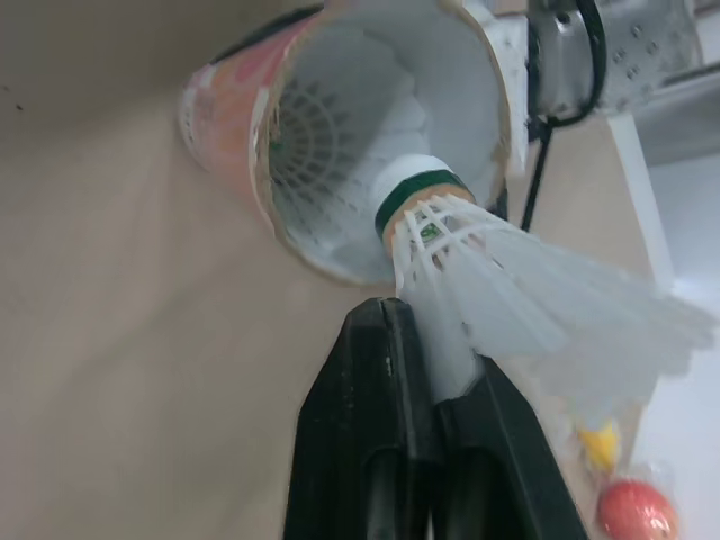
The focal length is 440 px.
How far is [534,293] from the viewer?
0.078m

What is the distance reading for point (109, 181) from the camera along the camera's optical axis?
18.8 cm

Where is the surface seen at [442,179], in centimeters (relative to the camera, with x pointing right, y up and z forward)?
(2.0, 2.3, 11.1)

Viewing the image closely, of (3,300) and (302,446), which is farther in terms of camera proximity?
(3,300)

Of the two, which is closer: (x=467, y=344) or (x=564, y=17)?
(x=467, y=344)

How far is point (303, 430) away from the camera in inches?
2.49

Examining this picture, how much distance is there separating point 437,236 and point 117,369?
0.164 m

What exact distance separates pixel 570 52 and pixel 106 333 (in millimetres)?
228

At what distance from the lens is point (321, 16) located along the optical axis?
0.102 meters

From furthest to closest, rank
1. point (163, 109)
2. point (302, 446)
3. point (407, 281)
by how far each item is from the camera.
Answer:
point (163, 109) > point (407, 281) > point (302, 446)

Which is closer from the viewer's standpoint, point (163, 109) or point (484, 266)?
point (484, 266)

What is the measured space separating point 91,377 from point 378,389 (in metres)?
0.171

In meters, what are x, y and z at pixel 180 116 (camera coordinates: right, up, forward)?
(-0.085, 0.072, 0.204)

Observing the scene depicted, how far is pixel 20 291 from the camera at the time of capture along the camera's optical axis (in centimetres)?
16.9

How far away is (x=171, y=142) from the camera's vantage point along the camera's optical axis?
0.205 meters

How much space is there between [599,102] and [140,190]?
20.7cm

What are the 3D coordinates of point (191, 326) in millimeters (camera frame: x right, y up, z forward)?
(-82, -27, 211)

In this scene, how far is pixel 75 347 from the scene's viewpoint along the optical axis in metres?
0.181

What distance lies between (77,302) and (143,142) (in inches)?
2.97

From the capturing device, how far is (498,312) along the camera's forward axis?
0.074 m

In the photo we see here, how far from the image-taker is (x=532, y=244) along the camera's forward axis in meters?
0.087

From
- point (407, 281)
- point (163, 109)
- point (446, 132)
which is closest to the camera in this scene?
point (407, 281)
